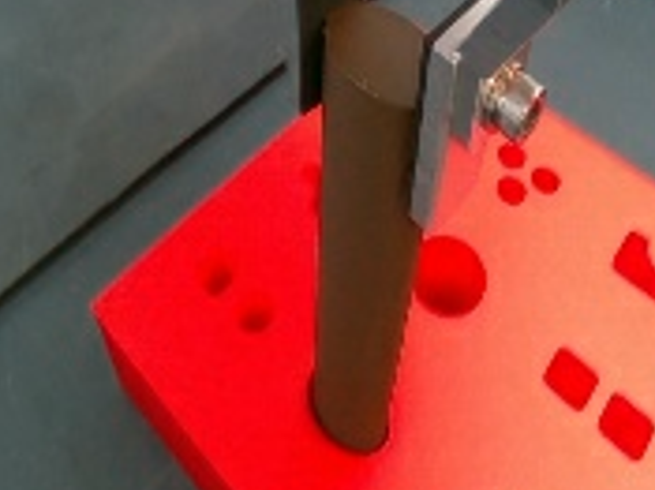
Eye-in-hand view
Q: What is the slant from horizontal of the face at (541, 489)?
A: Approximately 1°
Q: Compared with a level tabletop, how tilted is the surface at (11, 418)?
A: Approximately 0°
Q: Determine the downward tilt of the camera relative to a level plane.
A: Approximately 48°
